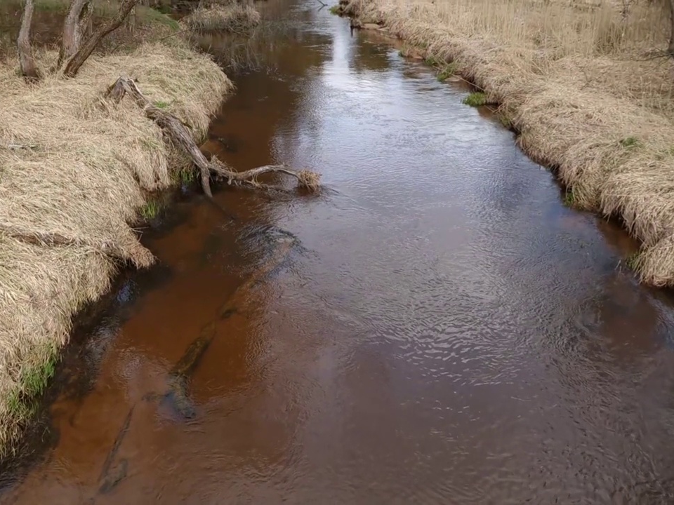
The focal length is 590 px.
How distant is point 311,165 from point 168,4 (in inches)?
685

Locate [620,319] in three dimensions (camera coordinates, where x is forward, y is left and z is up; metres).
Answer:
(6.54, -3.19, -0.75)

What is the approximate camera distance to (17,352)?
5368mm

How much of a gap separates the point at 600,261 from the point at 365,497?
189 inches

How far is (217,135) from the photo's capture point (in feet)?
39.7

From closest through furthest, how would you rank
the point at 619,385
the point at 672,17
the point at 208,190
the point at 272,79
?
the point at 619,385
the point at 208,190
the point at 672,17
the point at 272,79

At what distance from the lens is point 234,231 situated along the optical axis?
844 cm

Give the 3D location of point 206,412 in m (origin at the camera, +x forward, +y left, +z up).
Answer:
(5.34, 1.17, -1.44)

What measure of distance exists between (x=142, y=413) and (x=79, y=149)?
4.75m

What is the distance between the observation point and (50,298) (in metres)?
6.03

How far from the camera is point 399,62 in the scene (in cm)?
1862

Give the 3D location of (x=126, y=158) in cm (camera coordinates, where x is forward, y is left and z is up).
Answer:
(880, 309, 138)

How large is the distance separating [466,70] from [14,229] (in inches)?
516

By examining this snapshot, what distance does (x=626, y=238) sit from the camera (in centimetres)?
816

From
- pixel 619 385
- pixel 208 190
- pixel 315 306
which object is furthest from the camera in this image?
pixel 208 190

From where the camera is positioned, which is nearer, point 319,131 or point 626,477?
point 626,477

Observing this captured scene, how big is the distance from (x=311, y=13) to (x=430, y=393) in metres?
26.0

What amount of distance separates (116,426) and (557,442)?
12.5 feet

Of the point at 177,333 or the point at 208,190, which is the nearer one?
the point at 177,333

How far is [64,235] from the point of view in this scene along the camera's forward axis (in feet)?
21.9

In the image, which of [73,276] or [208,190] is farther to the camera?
[208,190]

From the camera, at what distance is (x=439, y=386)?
223 inches

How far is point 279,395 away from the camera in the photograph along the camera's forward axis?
557cm
